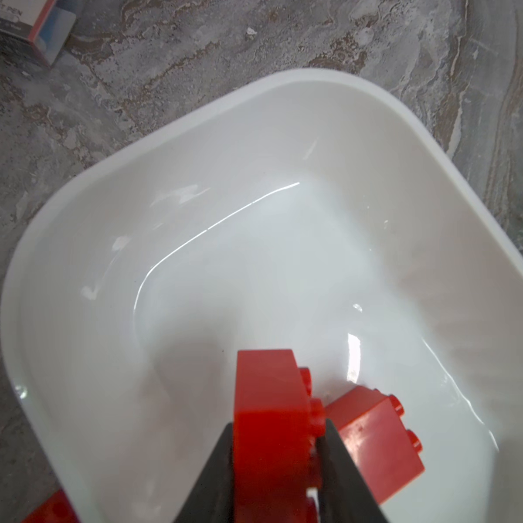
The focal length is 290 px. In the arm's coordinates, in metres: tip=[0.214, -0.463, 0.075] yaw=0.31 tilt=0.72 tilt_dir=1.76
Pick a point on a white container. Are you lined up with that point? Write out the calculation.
White container: pixel (287, 222)
Spot straight below the gripper: (274, 439)
Gap right in the image ≈ 0.014 m
Gap up in the image ≈ 0.092 m
Image right, in the arm's axes = (cos(yaw), sin(yaw)) = (cos(0.31), sin(0.31)) = (0.952, 0.305)
Image up, in the arm's axes = (-sin(yaw), cos(yaw)) = (-0.305, 0.952)
Move = gap right × image right + gap up × image up = 0.014 × (0.952, 0.305) + 0.092 × (-0.305, 0.952) = (-0.015, 0.092) m
Goal = tip + move = (0.214, -0.463) + (-0.015, 0.092) = (0.199, -0.371) m
Distance to move = √((-0.015)² + 0.092²) = 0.093 m
Lined up (within 0.02 m)? 0.093 ≥ 0.02, so no
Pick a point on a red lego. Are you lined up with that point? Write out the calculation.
Red lego: pixel (383, 447)
Spot straight below the gripper: (274, 439)
Gap right in the image ≈ 0.049 m
Gap up in the image ≈ -0.011 m
Image right, in the arm's axes = (cos(yaw), sin(yaw)) = (cos(0.31), sin(0.31)) = (0.952, 0.305)
Image up, in the arm's axes = (-sin(yaw), cos(yaw)) = (-0.305, 0.952)
Move = gap right × image right + gap up × image up = 0.049 × (0.952, 0.305) + (-0.011) × (-0.305, 0.952) = (0.050, 0.004) m
Goal = tip + move = (0.214, -0.463) + (0.050, 0.004) = (0.264, -0.459) m
Distance to move = √(0.050² + 0.004²) = 0.050 m
Lined up (within 0.02 m)? 0.050 ≥ 0.02, so no
